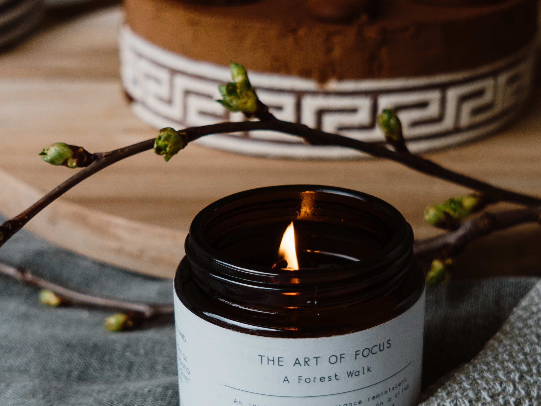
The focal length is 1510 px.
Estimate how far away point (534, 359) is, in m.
0.492
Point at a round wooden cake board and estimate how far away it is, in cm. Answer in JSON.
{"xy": [167, 195], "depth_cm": 60.0}
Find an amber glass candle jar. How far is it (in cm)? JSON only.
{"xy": [295, 337], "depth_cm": 44.3}
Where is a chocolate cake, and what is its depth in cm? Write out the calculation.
Pixel: (331, 30)
Edges: (125, 27), (533, 34)
Apparent size = √((533 - 125)² + (34 - 27)²) = 408 px
Physical size ≈ 16.9 cm
Depth = focal length · physical size / apparent size = 1510 · 16.9 / 408 = 62.5 cm
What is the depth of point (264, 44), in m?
0.603
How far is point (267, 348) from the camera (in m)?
0.444
